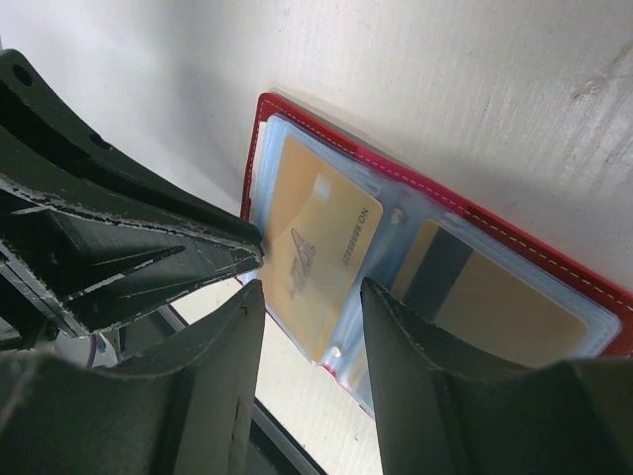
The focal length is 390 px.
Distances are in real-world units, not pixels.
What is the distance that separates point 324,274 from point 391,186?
46mm

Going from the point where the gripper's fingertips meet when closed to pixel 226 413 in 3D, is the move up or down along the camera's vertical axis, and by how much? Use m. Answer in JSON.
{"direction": "down", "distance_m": 0.021}

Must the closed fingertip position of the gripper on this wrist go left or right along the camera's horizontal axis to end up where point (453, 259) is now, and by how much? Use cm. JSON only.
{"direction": "right", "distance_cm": 4.4}

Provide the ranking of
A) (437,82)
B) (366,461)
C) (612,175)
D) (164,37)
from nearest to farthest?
(612,175) → (437,82) → (366,461) → (164,37)

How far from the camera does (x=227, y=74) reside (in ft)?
0.613

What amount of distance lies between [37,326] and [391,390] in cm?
14.3

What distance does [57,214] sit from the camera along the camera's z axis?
0.141 metres

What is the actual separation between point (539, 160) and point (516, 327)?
48 millimetres

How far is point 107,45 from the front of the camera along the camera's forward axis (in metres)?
0.270

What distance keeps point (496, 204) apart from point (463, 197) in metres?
0.010

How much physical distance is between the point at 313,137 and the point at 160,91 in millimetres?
142

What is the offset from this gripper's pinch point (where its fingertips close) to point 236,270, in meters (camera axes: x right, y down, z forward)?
(-0.036, -0.005, 0.028)

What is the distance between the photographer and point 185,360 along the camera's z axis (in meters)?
0.073

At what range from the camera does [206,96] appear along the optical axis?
20.3cm

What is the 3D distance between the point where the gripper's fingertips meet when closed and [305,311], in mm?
24

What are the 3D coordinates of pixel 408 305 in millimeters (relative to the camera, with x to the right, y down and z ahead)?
(32, 22, 137)

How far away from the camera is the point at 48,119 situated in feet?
0.472

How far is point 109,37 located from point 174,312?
20.3 centimetres

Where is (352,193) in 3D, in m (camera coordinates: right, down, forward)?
(0.012, -0.017, 0.135)

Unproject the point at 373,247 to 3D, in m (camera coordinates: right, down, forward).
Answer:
(0.020, 0.002, 0.139)

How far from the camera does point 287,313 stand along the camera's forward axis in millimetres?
180

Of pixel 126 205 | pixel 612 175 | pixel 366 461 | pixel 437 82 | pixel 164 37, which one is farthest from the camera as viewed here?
pixel 164 37

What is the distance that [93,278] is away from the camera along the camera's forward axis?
6.17 inches

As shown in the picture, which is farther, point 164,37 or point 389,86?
point 164,37

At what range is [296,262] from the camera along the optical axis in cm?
16.6

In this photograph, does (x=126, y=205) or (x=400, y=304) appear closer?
(x=400, y=304)

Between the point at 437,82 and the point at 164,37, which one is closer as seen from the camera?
the point at 437,82
